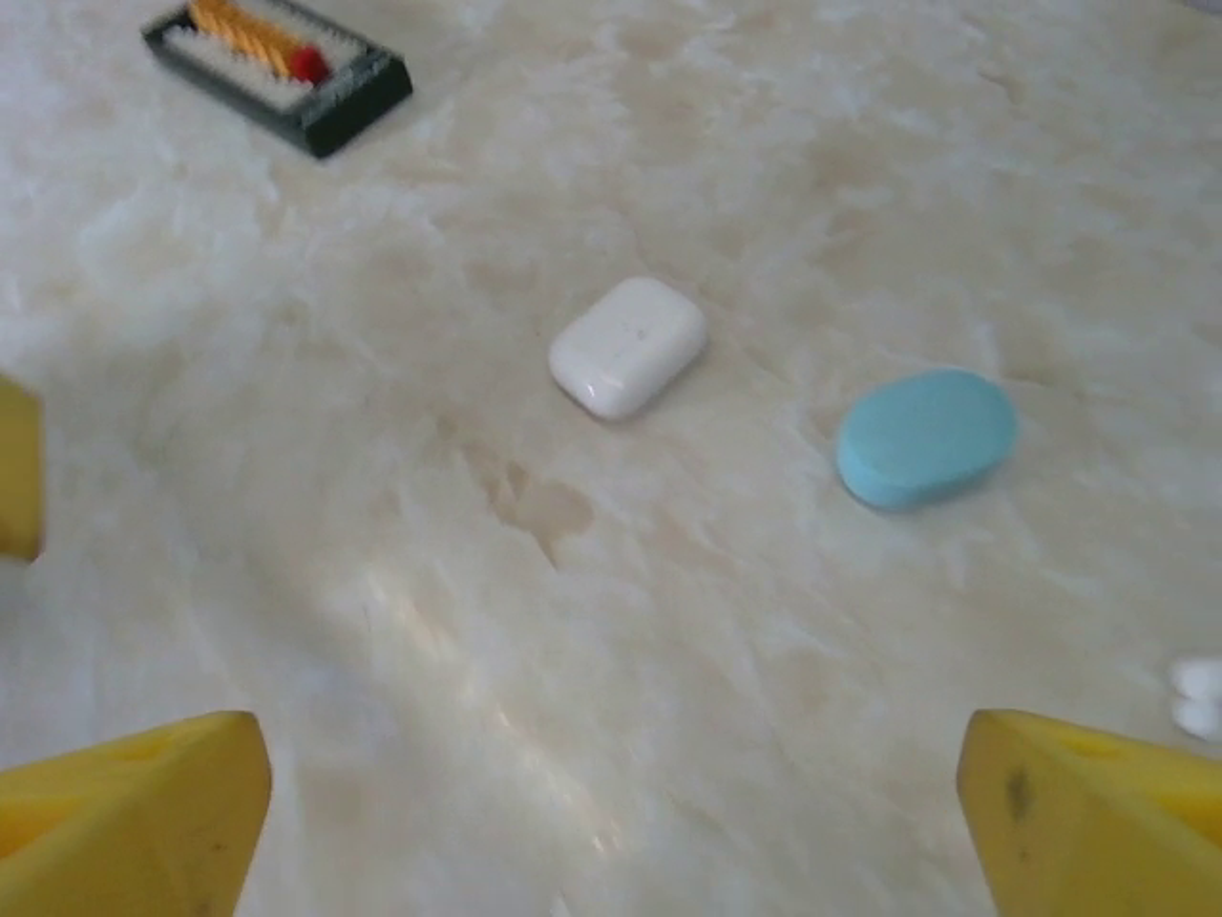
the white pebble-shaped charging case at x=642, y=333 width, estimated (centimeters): 6
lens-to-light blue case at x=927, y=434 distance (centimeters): 25
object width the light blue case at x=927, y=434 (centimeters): 4
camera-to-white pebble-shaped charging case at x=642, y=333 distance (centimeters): 28
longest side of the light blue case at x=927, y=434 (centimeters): 6
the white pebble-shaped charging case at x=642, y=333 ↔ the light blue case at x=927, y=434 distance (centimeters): 11
